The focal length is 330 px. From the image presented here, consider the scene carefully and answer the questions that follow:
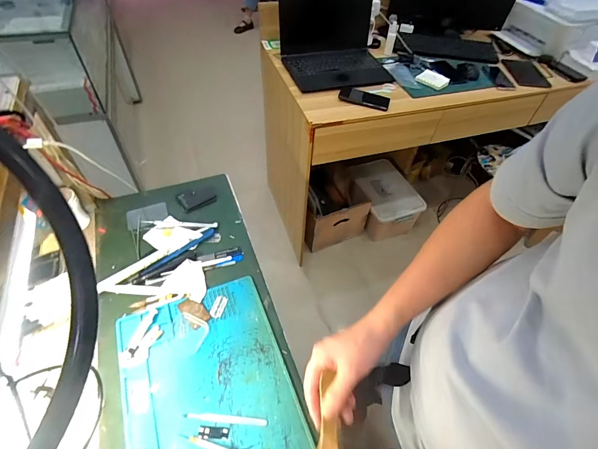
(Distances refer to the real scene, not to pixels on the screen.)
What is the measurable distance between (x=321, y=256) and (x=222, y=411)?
3.703ft

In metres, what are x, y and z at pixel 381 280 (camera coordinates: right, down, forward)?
(0.410, 0.274, 1.608)

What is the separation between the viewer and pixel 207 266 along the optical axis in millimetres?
667

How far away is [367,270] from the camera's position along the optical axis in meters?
1.616

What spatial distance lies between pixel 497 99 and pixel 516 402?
3.787 ft

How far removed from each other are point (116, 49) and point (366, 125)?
6.426 ft

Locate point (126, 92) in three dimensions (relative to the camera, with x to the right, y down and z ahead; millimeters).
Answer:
(-1156, -896, 2240)

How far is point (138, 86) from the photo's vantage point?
2.287 meters

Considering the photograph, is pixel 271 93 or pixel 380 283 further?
pixel 380 283

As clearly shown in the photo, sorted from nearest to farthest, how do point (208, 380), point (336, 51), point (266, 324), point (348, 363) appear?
point (348, 363) → point (208, 380) → point (266, 324) → point (336, 51)

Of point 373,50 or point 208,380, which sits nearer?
point 208,380

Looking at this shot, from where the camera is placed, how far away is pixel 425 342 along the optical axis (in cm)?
37.7

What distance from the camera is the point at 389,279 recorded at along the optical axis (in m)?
1.610

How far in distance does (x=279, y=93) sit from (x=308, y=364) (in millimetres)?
1044

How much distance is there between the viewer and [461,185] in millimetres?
1977

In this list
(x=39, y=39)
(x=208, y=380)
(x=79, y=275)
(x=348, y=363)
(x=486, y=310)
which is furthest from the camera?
(x=39, y=39)

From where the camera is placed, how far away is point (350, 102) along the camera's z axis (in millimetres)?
1041

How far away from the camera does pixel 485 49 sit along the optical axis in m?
1.300

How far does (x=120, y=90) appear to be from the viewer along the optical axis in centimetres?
221.3

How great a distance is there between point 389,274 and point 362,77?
3.076 ft

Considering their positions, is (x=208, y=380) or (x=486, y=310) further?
(x=208, y=380)

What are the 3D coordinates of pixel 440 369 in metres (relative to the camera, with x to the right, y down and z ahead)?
(0.145, 0.148, 0.331)

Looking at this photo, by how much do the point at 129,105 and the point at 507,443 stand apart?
2.596 meters
